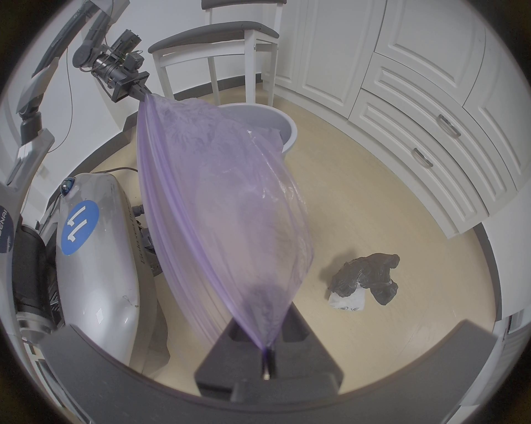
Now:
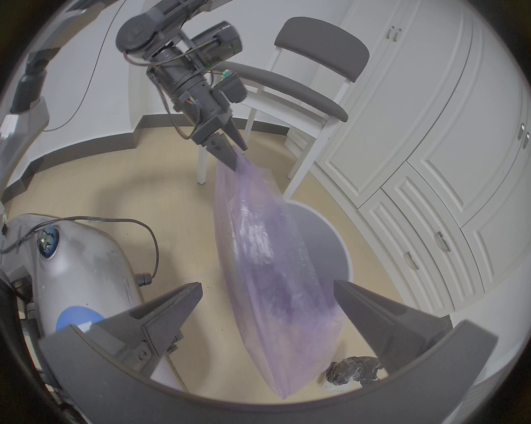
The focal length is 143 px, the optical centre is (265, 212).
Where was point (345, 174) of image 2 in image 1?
[324, 89]
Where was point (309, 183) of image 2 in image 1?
[293, 112]
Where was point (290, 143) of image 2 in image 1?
[267, 85]
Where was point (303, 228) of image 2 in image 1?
[255, 125]
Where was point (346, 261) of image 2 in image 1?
[290, 128]
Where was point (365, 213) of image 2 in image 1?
[356, 120]
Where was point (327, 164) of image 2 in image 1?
[304, 88]
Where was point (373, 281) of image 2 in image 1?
[383, 187]
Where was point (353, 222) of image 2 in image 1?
[349, 135]
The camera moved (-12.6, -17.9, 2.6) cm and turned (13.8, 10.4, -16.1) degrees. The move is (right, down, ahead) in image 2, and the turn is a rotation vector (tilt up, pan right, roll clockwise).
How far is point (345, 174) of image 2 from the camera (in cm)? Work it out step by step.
Same point in image 1: (324, 89)
Lens distortion: too large to triangulate
Estimated depth ≈ 75.7 cm
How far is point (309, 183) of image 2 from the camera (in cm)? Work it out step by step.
Same point in image 1: (293, 112)
Lens distortion: too large to triangulate
Estimated depth ≈ 87.7 cm
